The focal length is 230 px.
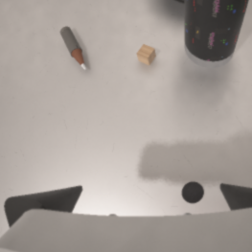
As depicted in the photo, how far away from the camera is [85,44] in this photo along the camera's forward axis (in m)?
0.32

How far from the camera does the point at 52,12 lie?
367 mm

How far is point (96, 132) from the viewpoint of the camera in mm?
272

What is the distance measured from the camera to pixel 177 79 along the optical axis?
0.27 metres

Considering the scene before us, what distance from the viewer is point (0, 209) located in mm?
270

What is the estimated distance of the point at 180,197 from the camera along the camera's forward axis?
0.23 meters

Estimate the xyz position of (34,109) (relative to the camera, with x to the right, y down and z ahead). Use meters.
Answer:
(-0.131, -0.021, 0.305)

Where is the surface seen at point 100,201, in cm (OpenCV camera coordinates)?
(-3.0, 8.5, 24.6)

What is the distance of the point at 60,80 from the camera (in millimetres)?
309

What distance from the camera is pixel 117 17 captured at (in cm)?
32.5

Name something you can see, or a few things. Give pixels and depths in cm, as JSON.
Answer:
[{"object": "marker", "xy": [73, 45], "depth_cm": 30.2}, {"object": "block", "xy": [146, 55], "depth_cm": 27.1}, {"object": "coin", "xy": [193, 192], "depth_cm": 22.4}]
